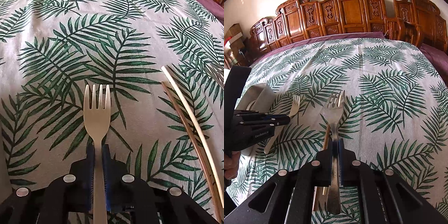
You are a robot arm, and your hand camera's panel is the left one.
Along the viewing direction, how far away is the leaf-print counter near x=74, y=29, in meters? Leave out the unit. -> 0.188
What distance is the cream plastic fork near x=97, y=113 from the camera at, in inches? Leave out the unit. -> 5.5
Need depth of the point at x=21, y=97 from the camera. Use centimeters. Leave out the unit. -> 13.8
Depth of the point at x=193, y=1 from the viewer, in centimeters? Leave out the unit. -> 33.7
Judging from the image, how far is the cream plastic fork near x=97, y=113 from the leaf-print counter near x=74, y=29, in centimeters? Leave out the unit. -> 13.4
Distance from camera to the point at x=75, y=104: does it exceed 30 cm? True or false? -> False.
